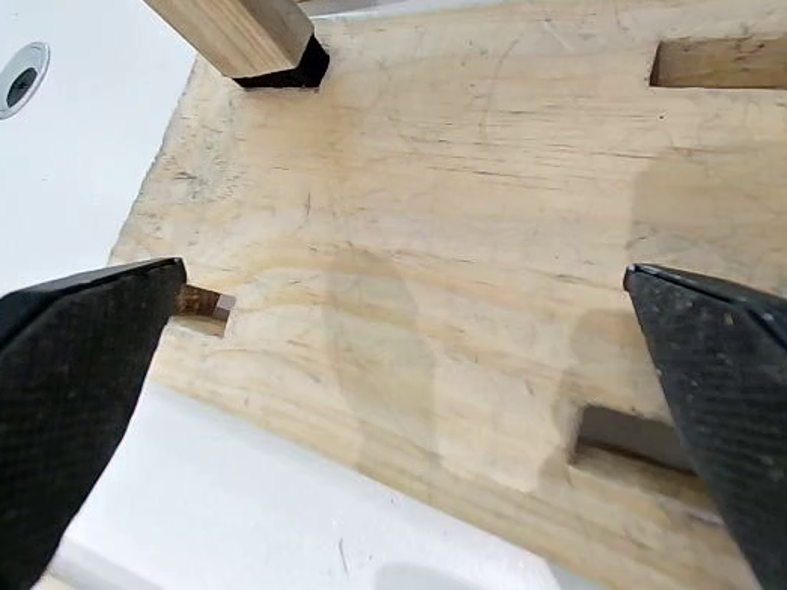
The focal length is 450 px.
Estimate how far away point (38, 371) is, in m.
0.062
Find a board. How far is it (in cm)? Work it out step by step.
Location: (434, 190)
Edges: (502, 4), (513, 541)
Span in the image = √((513 − 502)² + (541 − 4)²) = 537 px
Physical span ≈ 15.4 cm
Depth = focal length × physical span / span in the image = 450 × 15.4 / 537 = 12.9 cm
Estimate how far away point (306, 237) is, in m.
0.152
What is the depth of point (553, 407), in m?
0.114
